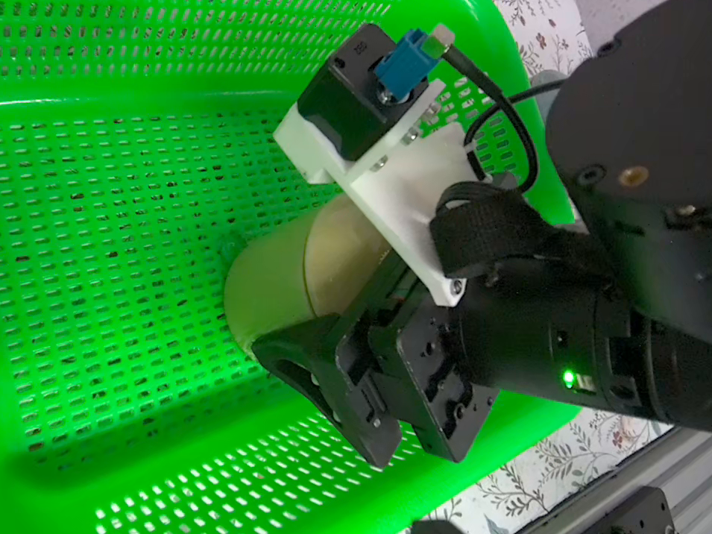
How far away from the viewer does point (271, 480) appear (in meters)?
0.23

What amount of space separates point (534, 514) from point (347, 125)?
0.37 m

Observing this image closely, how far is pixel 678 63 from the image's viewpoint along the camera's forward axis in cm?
13.1

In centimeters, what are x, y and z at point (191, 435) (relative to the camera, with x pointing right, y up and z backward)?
(-8.8, -8.4, -25.4)

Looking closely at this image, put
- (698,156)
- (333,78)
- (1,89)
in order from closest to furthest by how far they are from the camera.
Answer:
(698,156) < (333,78) < (1,89)

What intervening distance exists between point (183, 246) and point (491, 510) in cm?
28.8

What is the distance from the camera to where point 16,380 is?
201 mm

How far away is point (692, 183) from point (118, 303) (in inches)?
8.85

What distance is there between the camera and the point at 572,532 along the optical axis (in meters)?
0.45

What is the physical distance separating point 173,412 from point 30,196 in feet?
0.43

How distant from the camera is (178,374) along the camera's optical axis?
0.26 metres

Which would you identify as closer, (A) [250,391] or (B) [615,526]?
(A) [250,391]

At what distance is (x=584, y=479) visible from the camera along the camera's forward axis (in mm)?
485

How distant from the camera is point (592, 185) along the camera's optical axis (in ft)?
0.41

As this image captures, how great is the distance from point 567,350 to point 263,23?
20.8cm

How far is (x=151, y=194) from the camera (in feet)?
0.87

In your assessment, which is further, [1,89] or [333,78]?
[1,89]

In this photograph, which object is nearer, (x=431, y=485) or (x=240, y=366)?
(x=431, y=485)

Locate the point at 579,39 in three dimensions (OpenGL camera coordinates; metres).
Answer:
(0.224, 0.230, -0.638)

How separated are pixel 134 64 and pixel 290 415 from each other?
20.2 cm

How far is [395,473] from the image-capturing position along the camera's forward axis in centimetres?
23.0

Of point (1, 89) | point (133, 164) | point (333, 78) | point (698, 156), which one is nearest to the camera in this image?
point (698, 156)

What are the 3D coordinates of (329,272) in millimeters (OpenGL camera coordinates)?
(-14, -2, -227)
